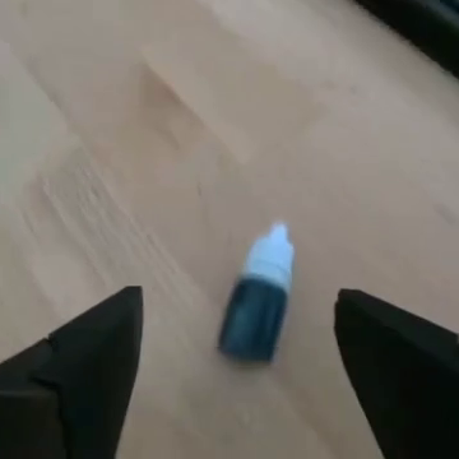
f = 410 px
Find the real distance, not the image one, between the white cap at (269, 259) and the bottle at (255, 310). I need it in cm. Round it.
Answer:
2
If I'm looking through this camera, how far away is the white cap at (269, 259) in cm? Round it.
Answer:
15
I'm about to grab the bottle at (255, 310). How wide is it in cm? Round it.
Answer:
2
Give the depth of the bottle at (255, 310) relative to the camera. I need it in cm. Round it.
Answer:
14
